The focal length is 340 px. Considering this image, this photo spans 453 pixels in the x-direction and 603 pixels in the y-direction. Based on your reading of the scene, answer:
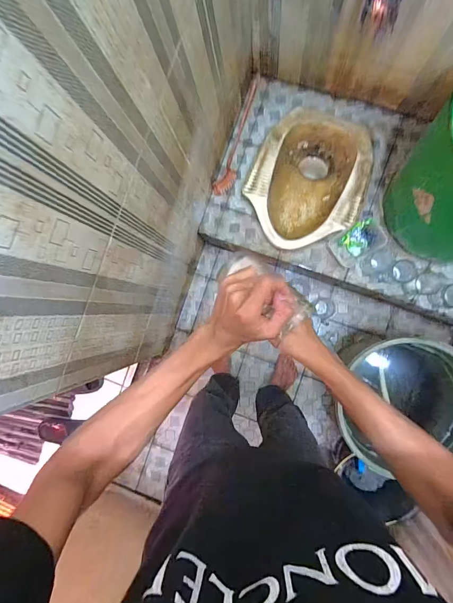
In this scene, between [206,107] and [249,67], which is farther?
[249,67]

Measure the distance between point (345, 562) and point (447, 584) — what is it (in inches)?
9.40

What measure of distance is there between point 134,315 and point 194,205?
1.423ft

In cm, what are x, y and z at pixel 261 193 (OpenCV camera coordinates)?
(12.6, -38.5, 119.9)

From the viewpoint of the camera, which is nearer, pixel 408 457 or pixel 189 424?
pixel 408 457

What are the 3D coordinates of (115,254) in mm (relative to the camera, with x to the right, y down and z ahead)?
(-237, -101, 721)

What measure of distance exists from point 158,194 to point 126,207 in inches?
5.94

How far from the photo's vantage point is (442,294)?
107.8 centimetres

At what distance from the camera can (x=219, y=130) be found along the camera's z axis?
111.6cm

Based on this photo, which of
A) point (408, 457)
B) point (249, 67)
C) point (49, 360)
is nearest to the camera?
point (408, 457)

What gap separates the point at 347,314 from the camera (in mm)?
1337

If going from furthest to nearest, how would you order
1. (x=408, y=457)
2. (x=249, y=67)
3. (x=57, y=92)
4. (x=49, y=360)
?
(x=249, y=67) → (x=49, y=360) → (x=57, y=92) → (x=408, y=457)

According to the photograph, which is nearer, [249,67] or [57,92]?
[57,92]

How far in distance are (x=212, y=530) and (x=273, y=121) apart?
1.270 metres

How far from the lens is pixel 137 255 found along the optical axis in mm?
813

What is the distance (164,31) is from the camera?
2.001 feet

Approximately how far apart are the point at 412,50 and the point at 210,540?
1266 millimetres

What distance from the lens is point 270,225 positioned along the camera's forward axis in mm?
1187

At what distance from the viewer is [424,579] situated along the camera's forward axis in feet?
0.616

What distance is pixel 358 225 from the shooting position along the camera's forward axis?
113.9 cm

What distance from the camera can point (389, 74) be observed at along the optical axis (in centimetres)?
103.3

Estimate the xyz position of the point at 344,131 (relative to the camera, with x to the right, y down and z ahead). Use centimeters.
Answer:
(41.2, -59.5, 117.3)

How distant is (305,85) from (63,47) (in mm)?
1016
